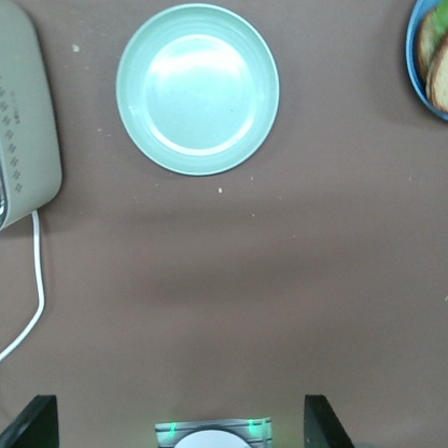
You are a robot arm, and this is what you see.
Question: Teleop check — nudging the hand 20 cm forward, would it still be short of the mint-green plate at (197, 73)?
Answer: Yes

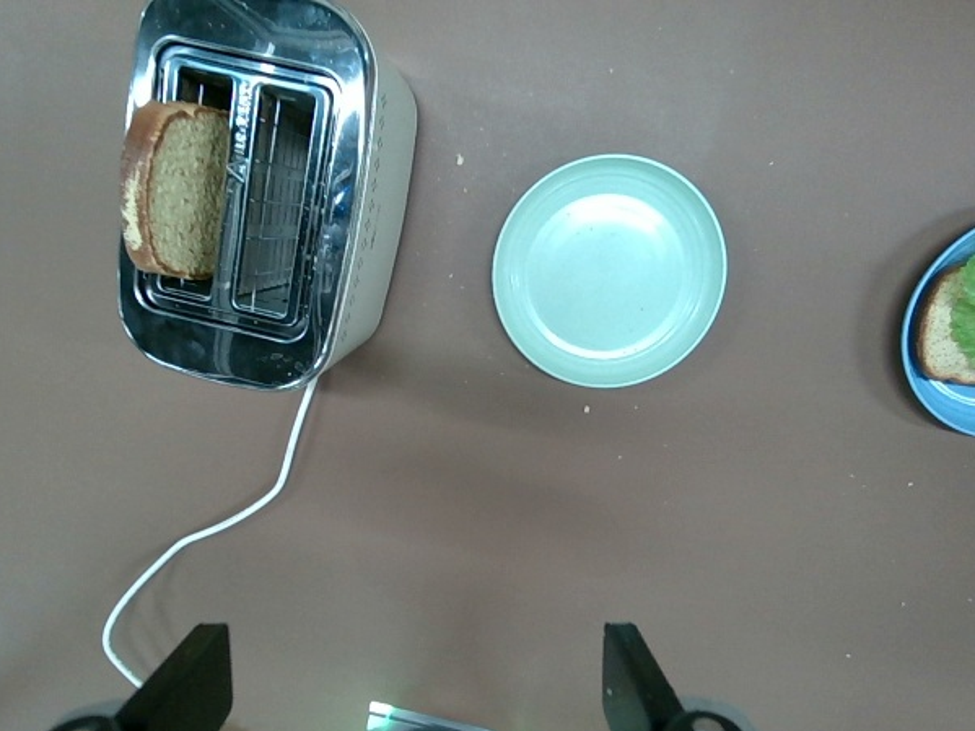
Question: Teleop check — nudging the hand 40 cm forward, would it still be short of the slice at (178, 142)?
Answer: No

